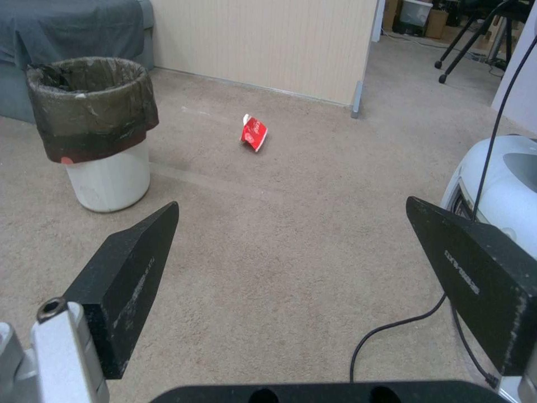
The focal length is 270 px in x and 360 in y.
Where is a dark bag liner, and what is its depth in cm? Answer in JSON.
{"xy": [94, 107], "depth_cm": 60.1}
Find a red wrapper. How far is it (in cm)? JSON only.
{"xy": [254, 130], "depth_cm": 104.7}
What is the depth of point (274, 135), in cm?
112.4
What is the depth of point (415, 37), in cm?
338.3
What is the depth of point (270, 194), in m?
0.79
